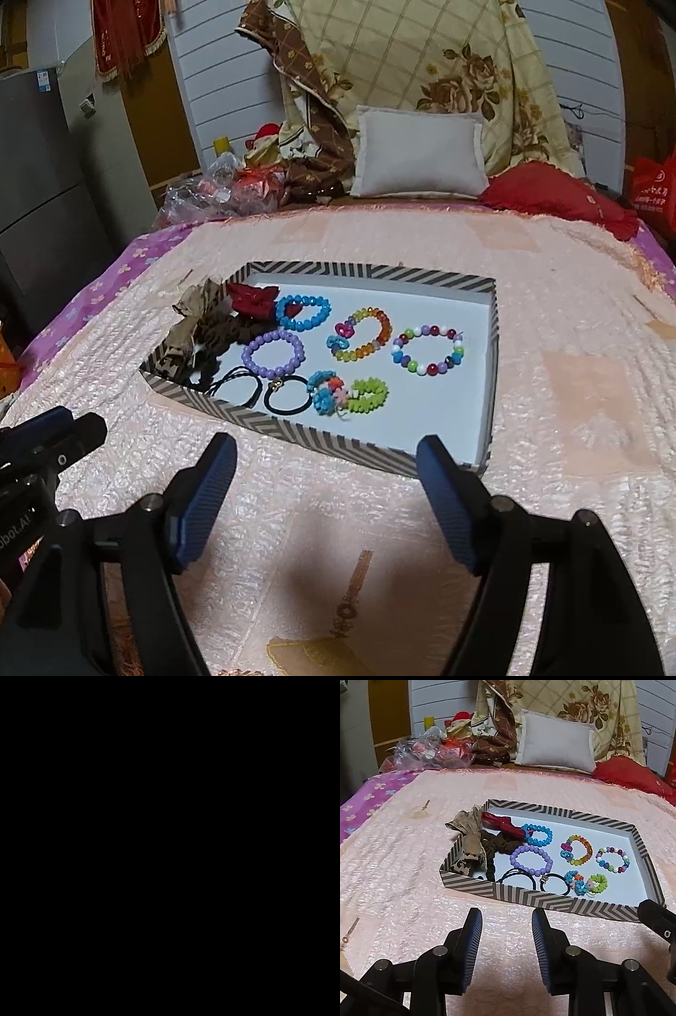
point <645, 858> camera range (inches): 12
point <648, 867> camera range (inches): 11
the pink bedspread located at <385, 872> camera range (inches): 12
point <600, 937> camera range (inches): 9
